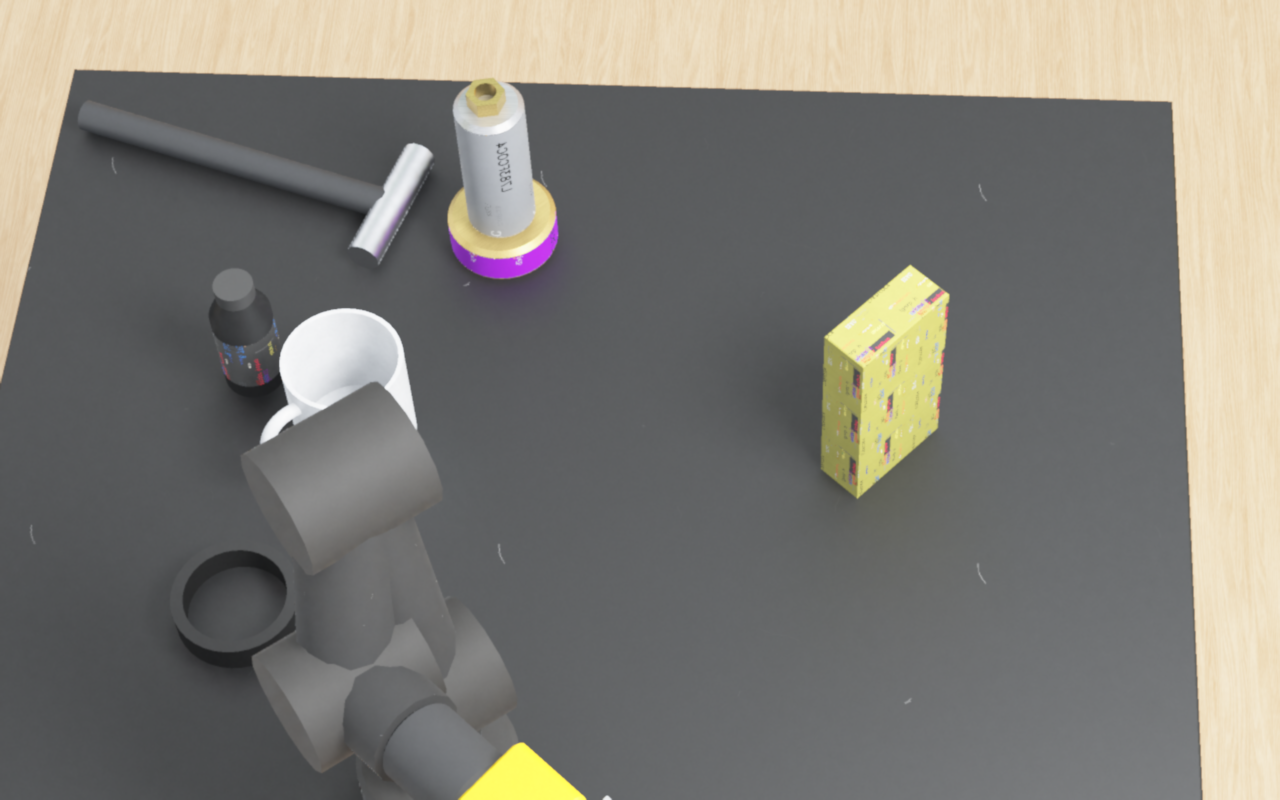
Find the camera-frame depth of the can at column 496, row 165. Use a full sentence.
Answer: The can at column 496, row 165 has a depth from the camera of 7.0 feet.
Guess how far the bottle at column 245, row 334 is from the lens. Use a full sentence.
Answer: The picture puts the bottle at column 245, row 334 at a depth of 7.0 feet.
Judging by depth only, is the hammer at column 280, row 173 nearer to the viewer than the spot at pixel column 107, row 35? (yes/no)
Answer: Yes.
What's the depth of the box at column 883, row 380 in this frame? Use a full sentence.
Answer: The scene depth at the box at column 883, row 380 is 6.6 feet.
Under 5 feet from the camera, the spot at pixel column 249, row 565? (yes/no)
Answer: No.
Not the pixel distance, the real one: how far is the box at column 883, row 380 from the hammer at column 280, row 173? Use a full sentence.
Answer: From the box at column 883, row 380 to the hammer at column 280, row 173 it is 1.8 feet.
